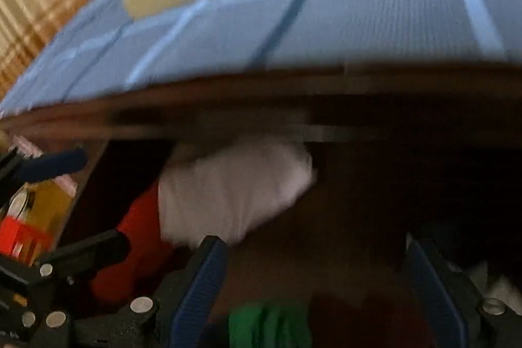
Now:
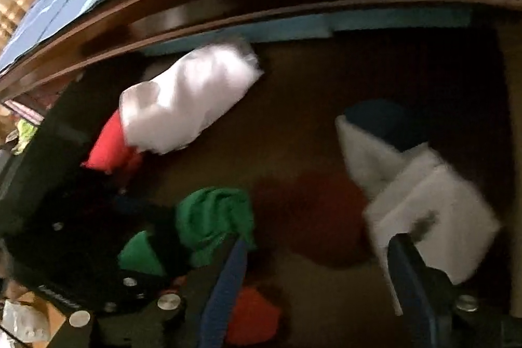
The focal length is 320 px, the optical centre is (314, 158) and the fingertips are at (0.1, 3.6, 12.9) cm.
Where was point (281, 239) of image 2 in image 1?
out of view
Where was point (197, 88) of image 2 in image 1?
[245, 184]
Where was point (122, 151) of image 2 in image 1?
[155, 239]
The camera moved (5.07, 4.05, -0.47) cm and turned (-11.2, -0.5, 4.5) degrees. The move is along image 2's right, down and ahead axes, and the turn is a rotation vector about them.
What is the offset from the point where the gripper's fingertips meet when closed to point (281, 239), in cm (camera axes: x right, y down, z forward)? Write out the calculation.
In image 1: out of view, so can't triangulate
Estimated depth ≈ 22.0 cm
Right of the camera = (x - centre x) · depth / focal length = (281 - 314) · 22.0 / 320 = -2.3 cm
Down from the camera = (y - centre y) · depth / focal length = (239 - 158) · 22.0 / 320 = 5.6 cm
Offset = (right, down, depth) - fingertips = (-2.3, 5.6, 22.0) - (0.1, 3.6, 12.9) = (-2.4, 2.0, 9.1) cm
Between the fingers? no
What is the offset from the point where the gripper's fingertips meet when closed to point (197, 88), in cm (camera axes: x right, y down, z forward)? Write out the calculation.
In image 1: (245, 184)
Lens distortion: too large to triangulate
Estimated depth ≈ 28.1 cm
Right of the camera ≈ -11.0 cm
Down from the camera ≈ -6.6 cm
Offset = (right, down, depth) - fingertips = (-11.0, -6.6, 28.1) - (0.1, 3.6, 12.9) = (-11.1, -10.2, 15.2) cm
Between the fingers? no
